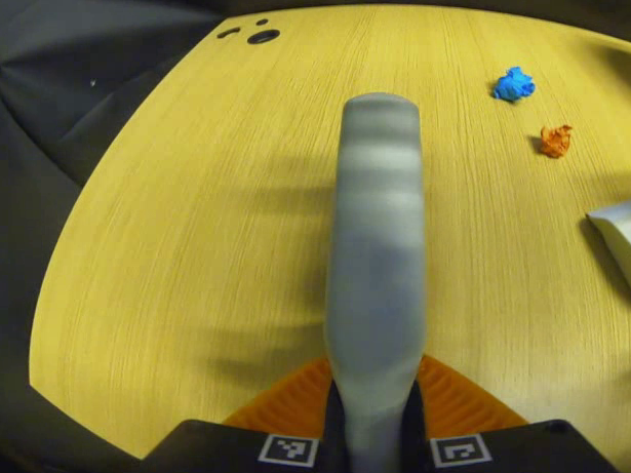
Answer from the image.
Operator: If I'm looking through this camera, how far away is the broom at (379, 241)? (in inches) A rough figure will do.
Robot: ~5 inches
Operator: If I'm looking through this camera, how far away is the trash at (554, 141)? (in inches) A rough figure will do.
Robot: ~9 inches
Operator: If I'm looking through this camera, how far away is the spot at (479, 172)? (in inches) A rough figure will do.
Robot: ~10 inches
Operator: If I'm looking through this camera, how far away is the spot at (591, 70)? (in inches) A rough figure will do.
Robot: ~11 inches
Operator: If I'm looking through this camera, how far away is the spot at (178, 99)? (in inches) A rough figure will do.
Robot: ~16 inches
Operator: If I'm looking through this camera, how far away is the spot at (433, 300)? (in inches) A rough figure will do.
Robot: ~8 inches
